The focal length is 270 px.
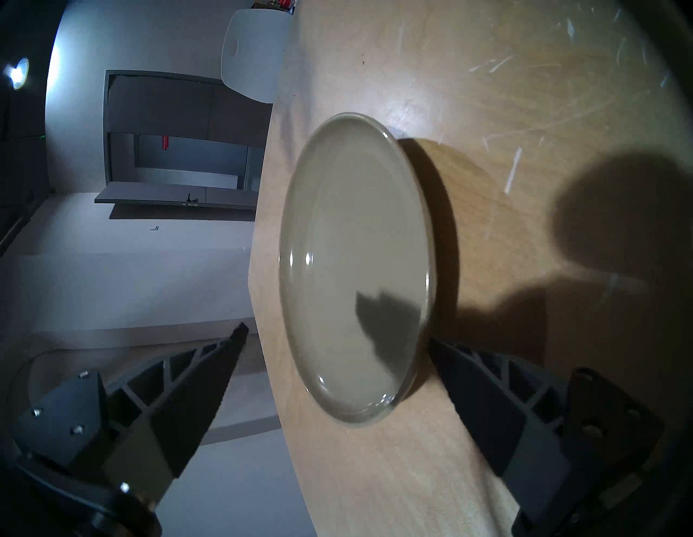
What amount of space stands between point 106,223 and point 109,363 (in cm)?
192.9

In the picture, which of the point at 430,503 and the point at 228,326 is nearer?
the point at 430,503

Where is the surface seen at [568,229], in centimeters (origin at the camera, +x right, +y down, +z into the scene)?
(7.3, -1.2, 7.4)

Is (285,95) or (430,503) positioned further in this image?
(285,95)

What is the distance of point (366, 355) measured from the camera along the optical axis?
15.8 centimetres

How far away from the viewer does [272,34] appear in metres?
1.01

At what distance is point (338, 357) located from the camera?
189 millimetres

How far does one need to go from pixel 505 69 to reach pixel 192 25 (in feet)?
12.59

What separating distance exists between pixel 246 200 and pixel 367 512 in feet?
11.85

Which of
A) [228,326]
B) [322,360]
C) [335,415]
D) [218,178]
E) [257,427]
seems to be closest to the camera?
[335,415]

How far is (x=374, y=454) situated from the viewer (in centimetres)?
16.8

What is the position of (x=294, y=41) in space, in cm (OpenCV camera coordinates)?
(-6.1, -30.3, 31.2)

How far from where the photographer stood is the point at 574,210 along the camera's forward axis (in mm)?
72

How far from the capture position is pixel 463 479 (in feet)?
0.34

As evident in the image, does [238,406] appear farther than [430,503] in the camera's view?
Yes

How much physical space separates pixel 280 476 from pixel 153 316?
1.24 metres

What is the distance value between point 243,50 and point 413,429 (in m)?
1.48

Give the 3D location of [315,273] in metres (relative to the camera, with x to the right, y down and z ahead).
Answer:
(-0.022, 0.006, 0.232)

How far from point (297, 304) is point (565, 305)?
212 millimetres

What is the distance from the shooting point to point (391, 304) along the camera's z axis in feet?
0.46

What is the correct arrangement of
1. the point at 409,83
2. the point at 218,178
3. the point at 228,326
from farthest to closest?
1. the point at 218,178
2. the point at 228,326
3. the point at 409,83

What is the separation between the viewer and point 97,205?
9.046 ft

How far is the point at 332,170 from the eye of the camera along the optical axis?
0.20 metres
